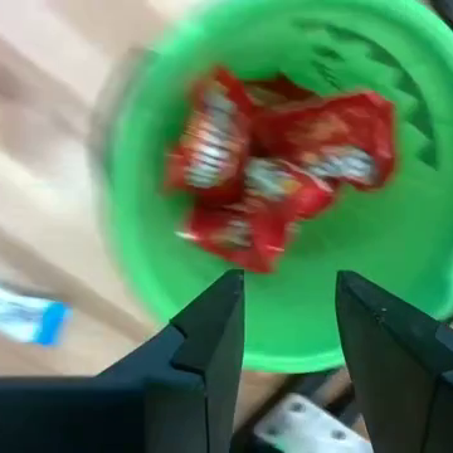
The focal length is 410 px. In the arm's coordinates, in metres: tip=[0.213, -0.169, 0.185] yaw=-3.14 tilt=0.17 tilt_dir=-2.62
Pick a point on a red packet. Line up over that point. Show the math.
Red packet: at (209, 152)
Where the gripper would land: (247, 196)
Error right in the image: about -0.020 m
Error up in the image: about 0.025 m
Image right, in the arm's axes = (cos(yaw), sin(yaw)) = (cos(-3.14), sin(-3.14)) = (-1.000, -0.002)
Image up, in the arm's axes = (-sin(yaw), cos(yaw)) = (0.002, -1.000)
Move = error right * image right + error up * image up = -0.020 * (-1.000, -0.002) + 0.025 * (0.002, -1.000) = (0.020, -0.025) m
Goal = tip + move = (0.213, -0.169) + (0.020, -0.025) = (0.233, -0.194) m
Length of the move = sqrt(0.020^2 + (-0.025)^2) = 0.032 m
Already lined up (within 0.02 m)? 0.032 >= 0.02, so no
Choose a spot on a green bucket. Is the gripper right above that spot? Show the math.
Green bucket: at (399, 233)
Where the gripper would land: (247, 196)
Error right in the image: about 0.082 m
Error up in the image: about -0.019 m
Image right, in the arm's axes = (cos(yaw), sin(yaw)) = (cos(-3.14), sin(-3.14)) = (-1.000, -0.002)
Image up, in the arm's axes = (-sin(yaw), cos(yaw)) = (0.002, -1.000)
Move = error right * image right + error up * image up = 0.082 * (-1.000, -0.002) + (-0.019) * (0.002, -1.000) = (-0.082, 0.019) m
Goal = tip + move = (0.213, -0.169) + (-0.082, 0.019) = (0.131, -0.150) m
Length of the move = sqrt((-0.082)^2 + 0.019^2) = 0.084 m
Lined up (within 0.02 m)? 0.084 >= 0.02, so no
